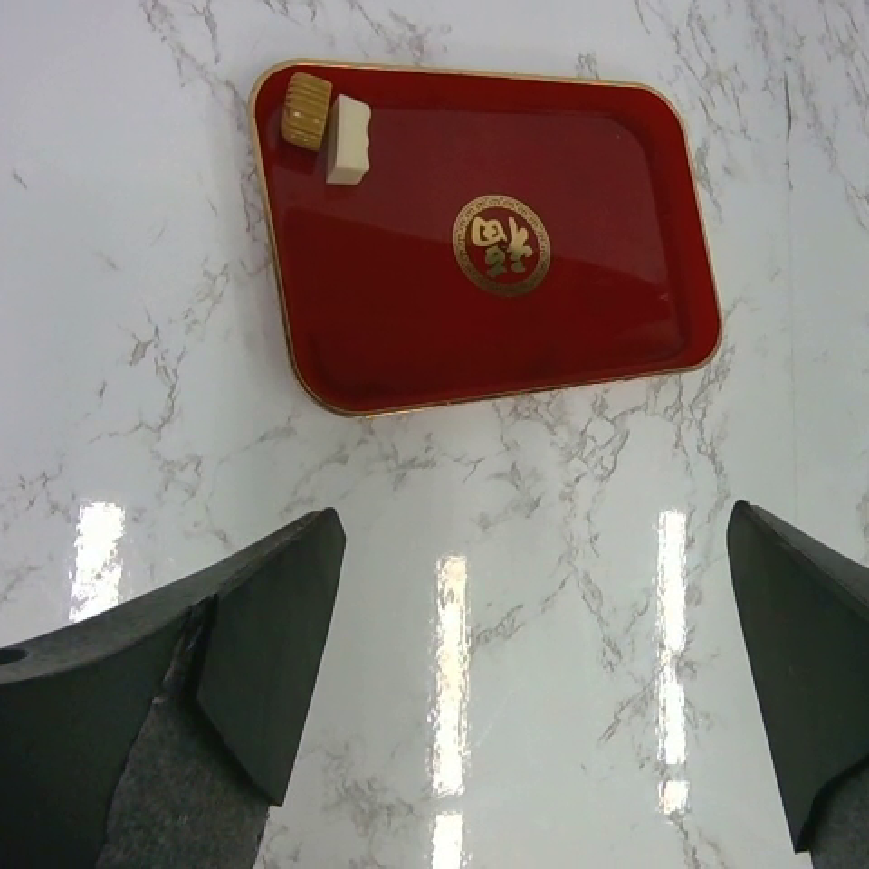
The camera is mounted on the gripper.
With respect to the gripper tips, the lateral displacement of the chocolate at column 348, row 140 is 0.086 m left.
To grasp the red tray at column 638, row 272, the jaws have to slide right.
Only counting the approach direction, the chocolate at column 348, row 140 is forward of the fingertip plane by 0.232 m.
